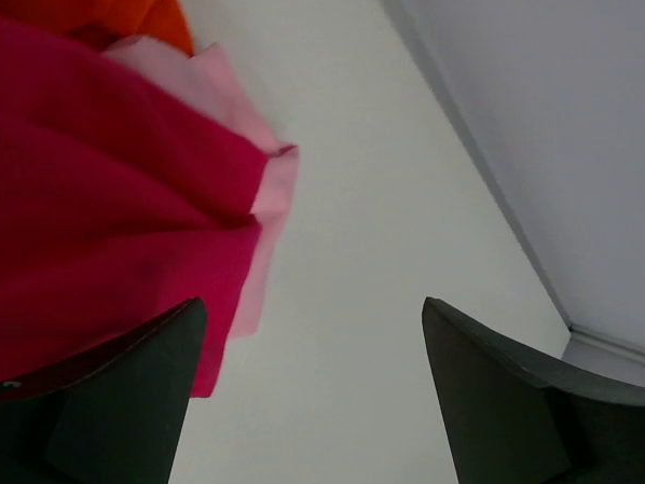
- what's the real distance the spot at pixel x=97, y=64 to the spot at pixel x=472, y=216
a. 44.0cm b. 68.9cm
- a.
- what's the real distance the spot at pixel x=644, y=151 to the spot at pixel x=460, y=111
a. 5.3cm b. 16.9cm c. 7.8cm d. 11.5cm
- b.
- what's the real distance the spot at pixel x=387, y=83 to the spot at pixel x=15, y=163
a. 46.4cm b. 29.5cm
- b.
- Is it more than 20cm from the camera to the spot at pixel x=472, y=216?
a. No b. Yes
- b.
